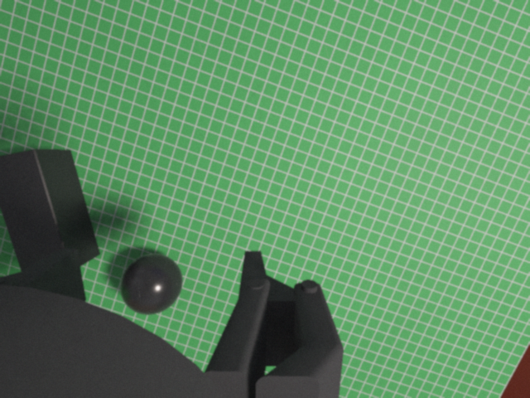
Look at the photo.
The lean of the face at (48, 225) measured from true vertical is 90 deg.
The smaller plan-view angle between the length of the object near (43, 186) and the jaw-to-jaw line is 79 deg.
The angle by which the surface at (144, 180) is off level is 0 deg.
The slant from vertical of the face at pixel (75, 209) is 0 deg.
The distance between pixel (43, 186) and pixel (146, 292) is 9.5 centimeters.
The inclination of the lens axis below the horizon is 81 deg.
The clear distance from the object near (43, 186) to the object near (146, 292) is 2.9 centimeters.
